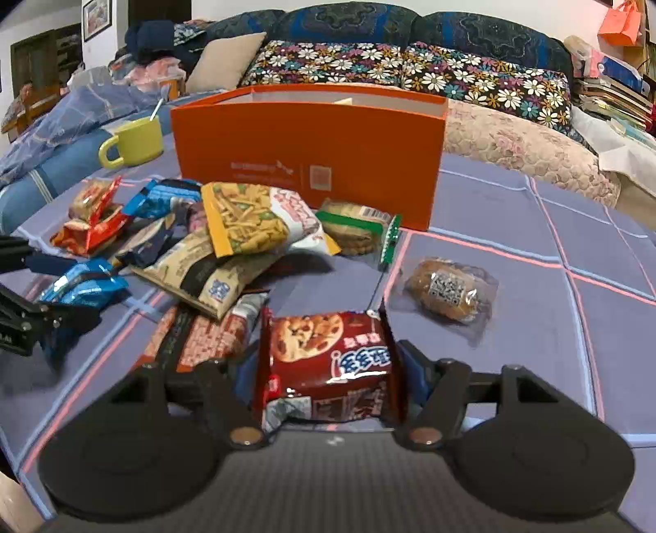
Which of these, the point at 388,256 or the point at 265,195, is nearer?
the point at 265,195

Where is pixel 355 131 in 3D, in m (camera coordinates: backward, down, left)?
(-0.225, -0.112, -0.014)

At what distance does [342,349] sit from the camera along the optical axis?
124mm

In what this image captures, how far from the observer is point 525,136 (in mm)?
675

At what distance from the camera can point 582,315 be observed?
0.18 metres

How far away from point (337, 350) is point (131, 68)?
6.624 feet

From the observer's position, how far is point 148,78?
1.13 metres

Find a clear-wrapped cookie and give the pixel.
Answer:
(447, 291)

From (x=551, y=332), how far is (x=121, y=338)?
297 mm

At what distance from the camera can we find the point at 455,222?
27.9 centimetres

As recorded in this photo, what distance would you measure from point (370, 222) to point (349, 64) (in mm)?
1246

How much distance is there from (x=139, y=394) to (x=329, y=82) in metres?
1.32

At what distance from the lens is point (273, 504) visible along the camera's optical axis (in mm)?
38

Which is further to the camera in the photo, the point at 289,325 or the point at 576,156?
the point at 576,156

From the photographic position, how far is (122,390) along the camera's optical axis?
0.216 feet

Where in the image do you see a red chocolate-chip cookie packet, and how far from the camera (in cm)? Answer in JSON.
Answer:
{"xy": [328, 361], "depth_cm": 12.0}

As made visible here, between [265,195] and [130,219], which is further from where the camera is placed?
[130,219]

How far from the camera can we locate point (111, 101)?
0.80 meters

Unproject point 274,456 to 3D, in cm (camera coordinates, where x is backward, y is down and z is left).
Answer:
(-4.9, 3.4, 1.2)

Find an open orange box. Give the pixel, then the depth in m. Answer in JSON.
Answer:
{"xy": [308, 156], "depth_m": 0.252}
